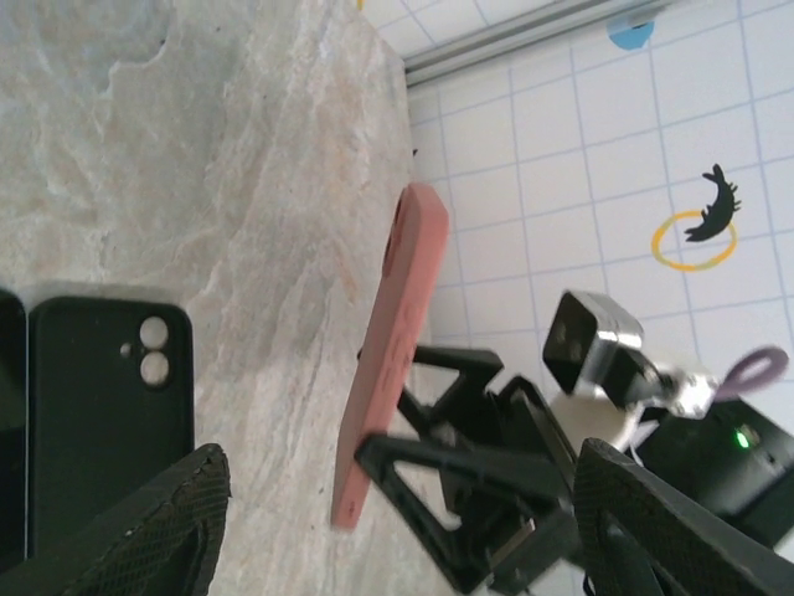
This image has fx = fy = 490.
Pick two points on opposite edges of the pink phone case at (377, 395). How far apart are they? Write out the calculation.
Actual span: about 14.6 cm
Endpoints: (343, 530), (431, 188)
Apparent span = sqrt((431 - 343)^2 + (530 - 188)^2) = 353 px
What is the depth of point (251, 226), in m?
0.325
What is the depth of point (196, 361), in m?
0.271
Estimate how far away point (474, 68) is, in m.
0.637
